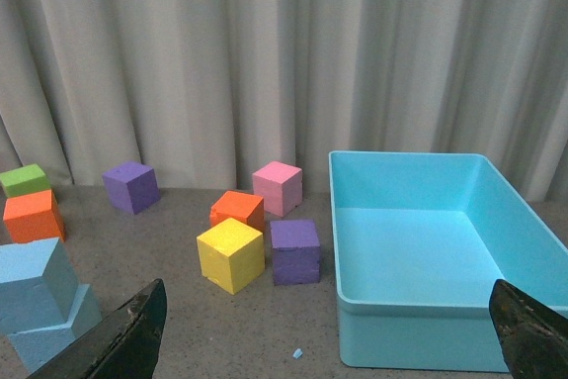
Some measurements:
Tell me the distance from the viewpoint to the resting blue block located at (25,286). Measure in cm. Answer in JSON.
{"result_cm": 33.4}

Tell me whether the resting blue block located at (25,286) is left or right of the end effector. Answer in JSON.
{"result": "left"}

